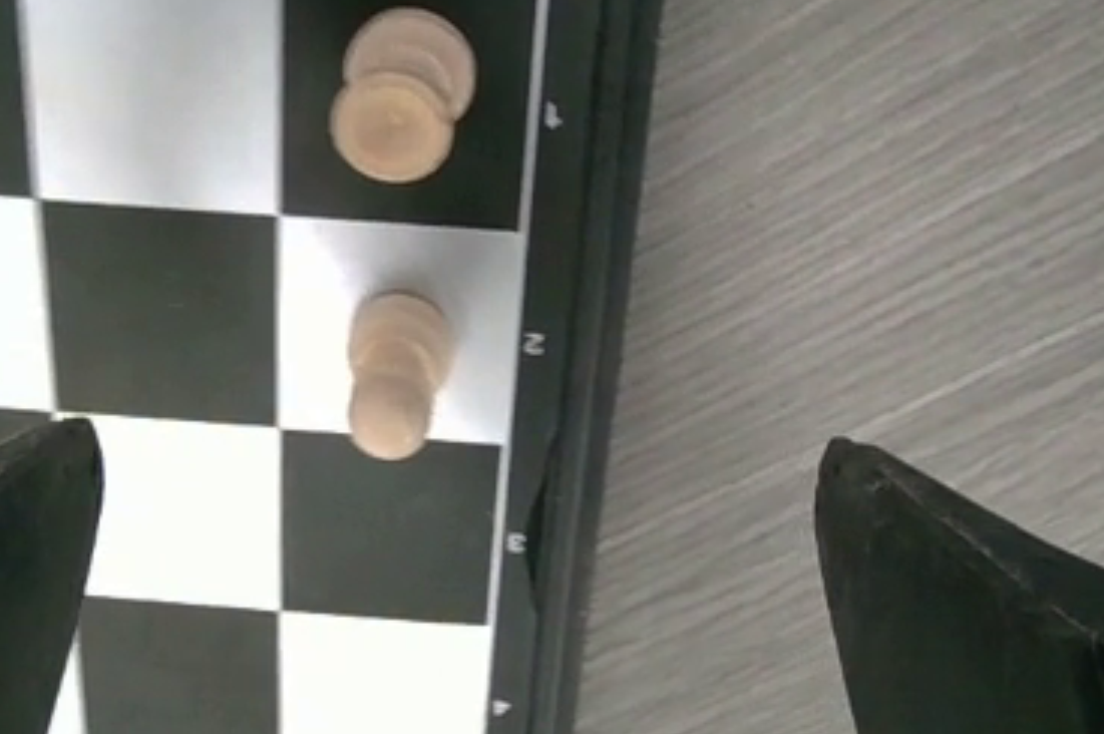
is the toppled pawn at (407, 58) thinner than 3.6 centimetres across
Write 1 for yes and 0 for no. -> 1
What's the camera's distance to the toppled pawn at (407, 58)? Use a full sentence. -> The camera sees the toppled pawn at (407, 58) at a depth of 16.5 centimetres.
